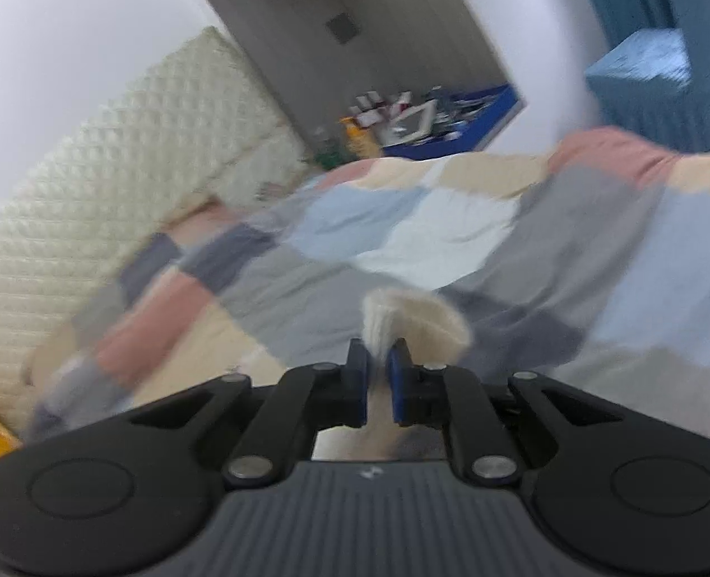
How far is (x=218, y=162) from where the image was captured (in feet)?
3.31

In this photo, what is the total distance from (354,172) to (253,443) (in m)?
0.77

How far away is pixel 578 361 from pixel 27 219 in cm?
115.3

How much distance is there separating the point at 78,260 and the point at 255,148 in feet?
1.83

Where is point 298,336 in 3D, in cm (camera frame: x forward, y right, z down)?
(49.8, -6.8, 5.9)

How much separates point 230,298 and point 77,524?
65.7cm

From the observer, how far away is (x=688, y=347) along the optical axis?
0.19m

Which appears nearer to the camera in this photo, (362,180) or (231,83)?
(362,180)

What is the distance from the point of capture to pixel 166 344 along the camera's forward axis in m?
0.67

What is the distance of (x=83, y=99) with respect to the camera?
0.87 m

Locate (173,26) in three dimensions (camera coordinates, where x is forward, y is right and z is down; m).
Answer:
(0.943, -0.540, -0.737)

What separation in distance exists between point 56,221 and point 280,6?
2.880ft

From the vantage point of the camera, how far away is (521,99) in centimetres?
94.7

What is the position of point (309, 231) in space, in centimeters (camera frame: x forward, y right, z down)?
(69.8, -7.7, -9.7)

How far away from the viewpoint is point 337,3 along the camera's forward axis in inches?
43.05

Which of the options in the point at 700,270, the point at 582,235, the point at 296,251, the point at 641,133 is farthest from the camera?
the point at 641,133

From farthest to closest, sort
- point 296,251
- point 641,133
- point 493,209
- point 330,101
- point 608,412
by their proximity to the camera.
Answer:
point 330,101, point 641,133, point 296,251, point 493,209, point 608,412

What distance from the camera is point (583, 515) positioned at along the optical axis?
0.04 m

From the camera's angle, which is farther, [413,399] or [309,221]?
[309,221]

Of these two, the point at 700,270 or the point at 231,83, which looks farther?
the point at 231,83

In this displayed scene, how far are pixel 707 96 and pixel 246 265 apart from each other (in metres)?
1.08

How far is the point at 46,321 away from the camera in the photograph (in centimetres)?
86.4

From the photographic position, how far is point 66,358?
77.4cm
